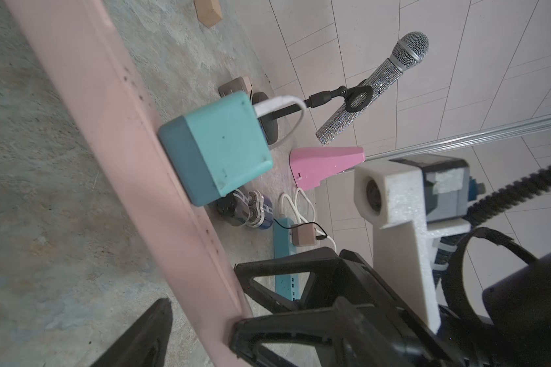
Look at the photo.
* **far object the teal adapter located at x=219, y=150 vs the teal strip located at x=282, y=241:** the teal strip
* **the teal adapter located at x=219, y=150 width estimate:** 0.042 metres
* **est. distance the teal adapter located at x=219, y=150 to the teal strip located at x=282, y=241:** 0.356 metres
